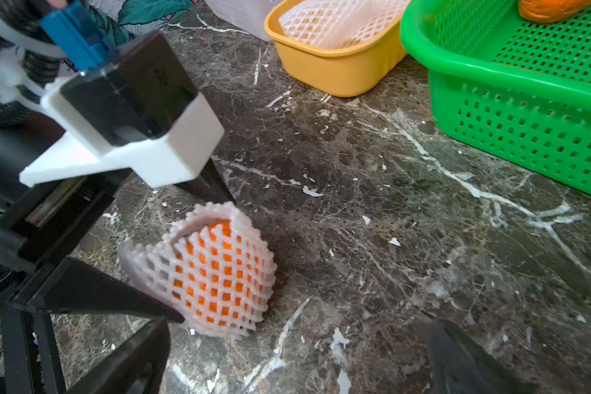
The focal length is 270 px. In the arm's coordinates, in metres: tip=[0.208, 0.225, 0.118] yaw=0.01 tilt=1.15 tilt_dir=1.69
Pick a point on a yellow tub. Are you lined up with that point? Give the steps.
Yellow tub: at (345, 71)
Spot straight below the gripper: (333, 368)
Error right in the image: about 0.037 m
Error up in the image: about 0.234 m
Image right, in the arm's axes = (cos(yaw), sin(yaw)) = (cos(0.01), sin(0.01)) = (1.000, 0.010)
Image up, in the arm's axes = (-sin(yaw), cos(yaw)) = (-0.010, 1.000)
Move = error right * image right + error up * image up = 0.037 * (1.000, 0.010) + 0.234 * (-0.010, 1.000) = (0.035, 0.234) m
Goal = tip + move = (0.208, 0.225) + (0.035, 0.234) = (0.243, 0.459) m
Length of the move = sqrt(0.035^2 + 0.234^2) = 0.237 m
Lined up (within 0.02 m)? 0.237 >= 0.02, so no
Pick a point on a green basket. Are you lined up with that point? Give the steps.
Green basket: at (562, 96)
Spot straight below the gripper: (333, 368)
Error right in the image: about 0.136 m
Error up in the image: about 0.097 m
Image right, in the arm's axes = (cos(yaw), sin(yaw)) = (cos(0.01), sin(0.01)) = (1.000, 0.010)
Image up, in the arm's axes = (-sin(yaw), cos(yaw)) = (-0.010, 1.000)
Move = error right * image right + error up * image up = 0.136 * (1.000, 0.010) + 0.097 * (-0.010, 1.000) = (0.135, 0.098) m
Goal = tip + move = (0.208, 0.225) + (0.135, 0.098) = (0.343, 0.323) m
Length of the move = sqrt(0.135^2 + 0.098^2) = 0.167 m
Lined up (within 0.02 m)? 0.167 >= 0.02, so no
